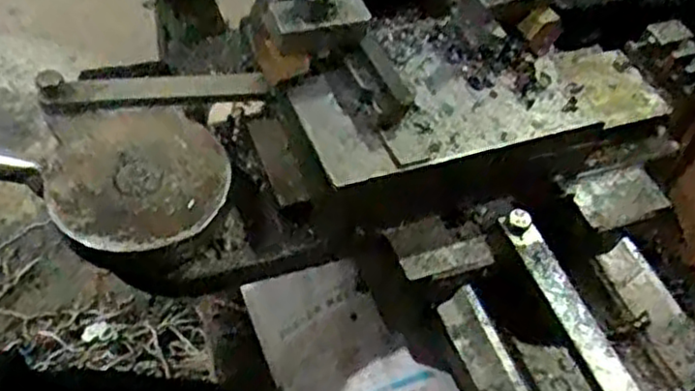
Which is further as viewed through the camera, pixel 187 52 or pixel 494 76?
pixel 187 52

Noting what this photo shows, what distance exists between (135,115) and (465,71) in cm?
20.0

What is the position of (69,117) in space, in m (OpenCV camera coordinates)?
(-0.162, -0.045, 0.431)

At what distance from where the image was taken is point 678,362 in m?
0.444

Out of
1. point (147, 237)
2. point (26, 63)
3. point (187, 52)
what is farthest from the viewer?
point (26, 63)

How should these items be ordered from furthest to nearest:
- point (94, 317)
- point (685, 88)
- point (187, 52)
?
point (94, 317), point (187, 52), point (685, 88)

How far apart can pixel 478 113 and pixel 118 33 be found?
1784 millimetres

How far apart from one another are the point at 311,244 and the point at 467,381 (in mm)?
121

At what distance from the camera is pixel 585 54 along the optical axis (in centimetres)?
55.6

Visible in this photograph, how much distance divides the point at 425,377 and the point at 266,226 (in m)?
0.158

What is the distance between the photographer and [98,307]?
1.331 meters

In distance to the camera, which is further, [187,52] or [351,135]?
[187,52]

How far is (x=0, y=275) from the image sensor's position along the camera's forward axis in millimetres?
1339

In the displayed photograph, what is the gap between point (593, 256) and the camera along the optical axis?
19.17 inches

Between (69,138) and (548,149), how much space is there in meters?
0.283

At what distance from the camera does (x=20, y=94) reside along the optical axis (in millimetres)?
1605

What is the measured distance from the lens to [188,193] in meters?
0.407

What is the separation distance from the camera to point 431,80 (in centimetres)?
44.5

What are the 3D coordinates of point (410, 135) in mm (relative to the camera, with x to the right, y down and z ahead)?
(36, -33, 415)

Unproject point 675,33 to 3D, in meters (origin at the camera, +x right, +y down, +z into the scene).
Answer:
(0.234, -0.116, 0.529)

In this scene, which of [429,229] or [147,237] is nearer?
[147,237]

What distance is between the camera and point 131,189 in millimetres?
408
